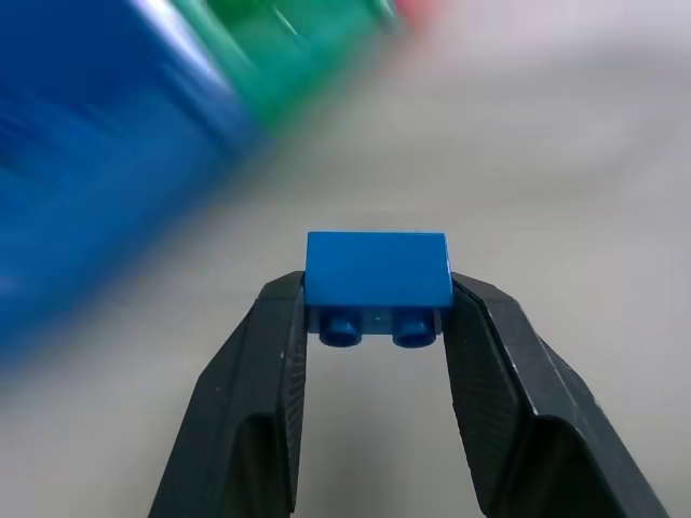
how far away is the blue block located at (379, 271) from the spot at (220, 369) 4.0 centimetres.
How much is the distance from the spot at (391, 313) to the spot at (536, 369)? 3.4 centimetres.
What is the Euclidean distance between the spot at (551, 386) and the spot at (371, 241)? 4.8 centimetres.
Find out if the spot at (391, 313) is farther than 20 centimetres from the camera No.
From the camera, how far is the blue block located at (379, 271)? 9.2 centimetres.
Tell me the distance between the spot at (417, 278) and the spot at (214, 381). 4.7 centimetres.
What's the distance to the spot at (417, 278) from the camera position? 9.1 centimetres.
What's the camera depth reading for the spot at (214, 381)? 6.5 centimetres.
